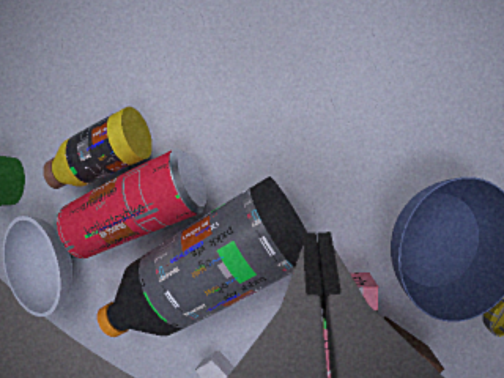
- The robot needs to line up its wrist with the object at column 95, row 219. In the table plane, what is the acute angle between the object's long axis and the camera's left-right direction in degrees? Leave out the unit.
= 20
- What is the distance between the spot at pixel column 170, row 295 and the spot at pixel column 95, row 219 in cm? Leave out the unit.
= 8.8
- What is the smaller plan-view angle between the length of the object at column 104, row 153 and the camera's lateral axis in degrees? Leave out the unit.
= 17
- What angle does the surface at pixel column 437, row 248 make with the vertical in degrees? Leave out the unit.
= 90
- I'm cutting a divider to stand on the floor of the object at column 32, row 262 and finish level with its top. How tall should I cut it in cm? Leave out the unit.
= 4.0
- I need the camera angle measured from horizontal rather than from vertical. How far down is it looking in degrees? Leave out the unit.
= 78
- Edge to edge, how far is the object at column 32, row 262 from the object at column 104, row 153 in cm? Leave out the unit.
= 3.5
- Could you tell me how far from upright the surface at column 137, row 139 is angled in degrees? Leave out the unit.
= 0
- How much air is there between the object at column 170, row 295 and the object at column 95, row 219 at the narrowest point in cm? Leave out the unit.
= 0.5
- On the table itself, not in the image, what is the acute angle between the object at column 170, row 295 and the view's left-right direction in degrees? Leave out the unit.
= 31
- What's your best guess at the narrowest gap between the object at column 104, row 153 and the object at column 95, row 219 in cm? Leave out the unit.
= 0.7
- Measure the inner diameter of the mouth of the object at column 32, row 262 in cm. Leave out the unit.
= 9.6
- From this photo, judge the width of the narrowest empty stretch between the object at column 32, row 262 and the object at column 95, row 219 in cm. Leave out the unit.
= 1.9
